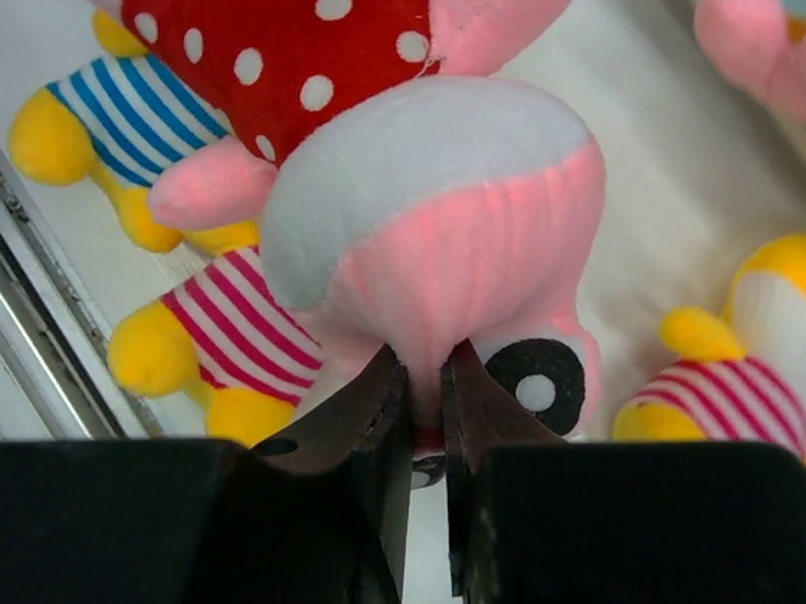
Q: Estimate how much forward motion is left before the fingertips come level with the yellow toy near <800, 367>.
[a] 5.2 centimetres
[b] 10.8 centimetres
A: [a] 5.2 centimetres
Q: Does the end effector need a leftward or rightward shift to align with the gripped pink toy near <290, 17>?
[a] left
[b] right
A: [a] left
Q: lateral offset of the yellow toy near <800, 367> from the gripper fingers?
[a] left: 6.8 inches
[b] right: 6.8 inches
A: [b] right: 6.8 inches
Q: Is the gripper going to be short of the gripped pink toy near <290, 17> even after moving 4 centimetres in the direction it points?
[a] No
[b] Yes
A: [b] Yes
